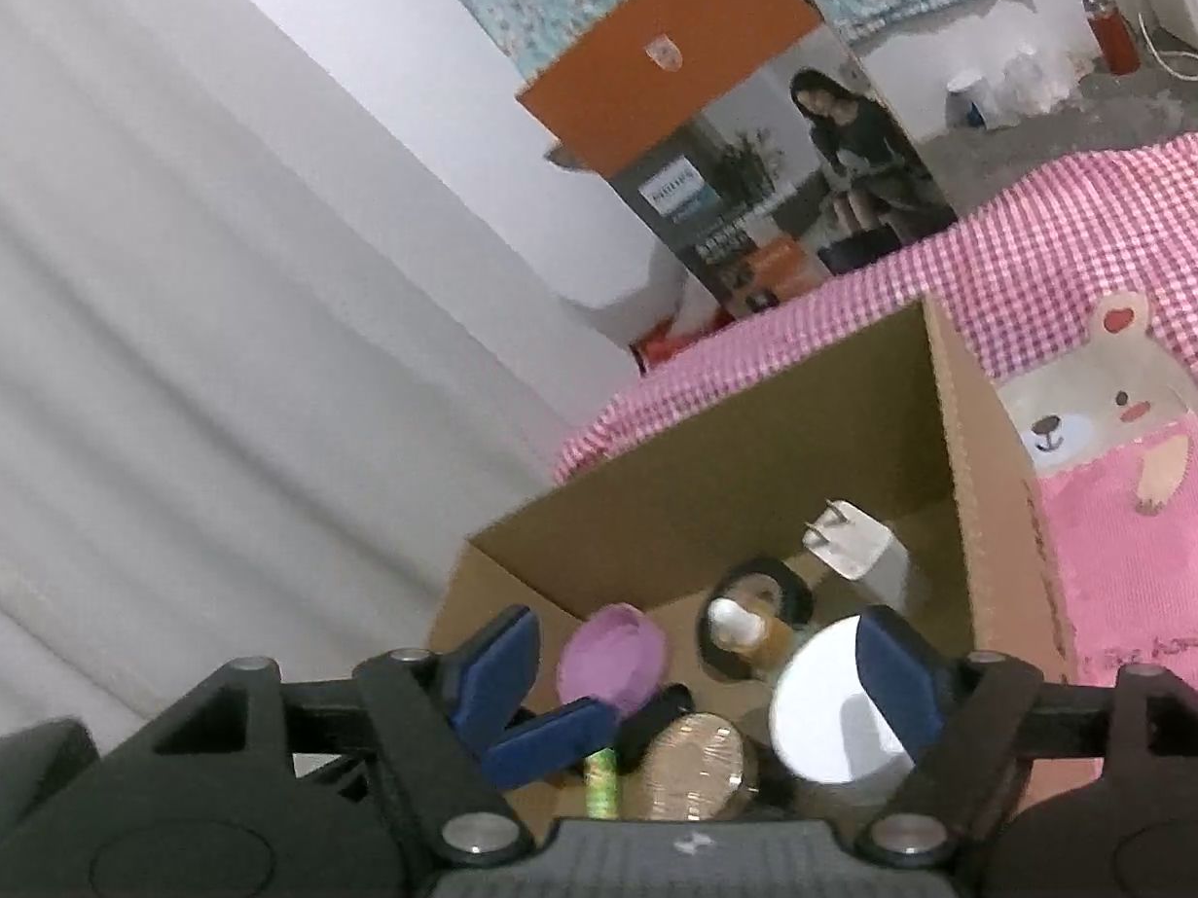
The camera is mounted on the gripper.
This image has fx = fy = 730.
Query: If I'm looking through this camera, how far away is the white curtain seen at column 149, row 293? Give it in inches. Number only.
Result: 41.0
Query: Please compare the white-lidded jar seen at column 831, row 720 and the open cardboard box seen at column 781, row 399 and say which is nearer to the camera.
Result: white-lidded jar
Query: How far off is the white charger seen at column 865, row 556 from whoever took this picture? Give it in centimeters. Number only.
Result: 30.2
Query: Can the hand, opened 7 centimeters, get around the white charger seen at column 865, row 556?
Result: Yes.
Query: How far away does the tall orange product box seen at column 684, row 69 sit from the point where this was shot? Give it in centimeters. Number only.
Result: 98.6
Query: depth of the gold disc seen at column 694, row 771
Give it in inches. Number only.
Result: 11.5
